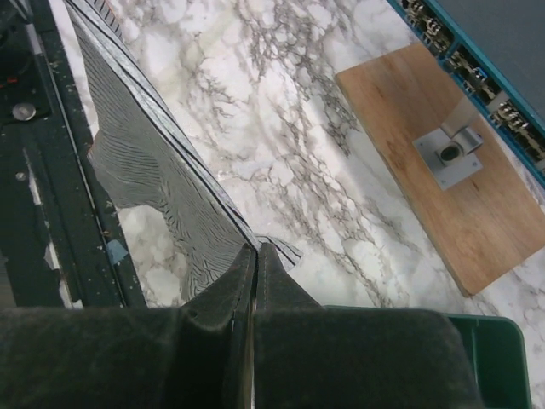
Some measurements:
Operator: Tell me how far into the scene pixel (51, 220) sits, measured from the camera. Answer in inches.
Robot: 18.6 inches.
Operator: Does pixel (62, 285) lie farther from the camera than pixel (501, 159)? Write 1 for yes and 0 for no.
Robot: 0
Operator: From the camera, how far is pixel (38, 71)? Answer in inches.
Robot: 20.4 inches.
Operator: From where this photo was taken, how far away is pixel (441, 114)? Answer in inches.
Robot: 24.0 inches.
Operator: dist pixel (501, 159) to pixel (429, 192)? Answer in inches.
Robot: 6.7 inches.
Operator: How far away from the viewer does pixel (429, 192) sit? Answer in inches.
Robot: 22.3 inches.
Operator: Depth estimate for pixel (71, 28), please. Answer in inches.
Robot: 21.7 inches.
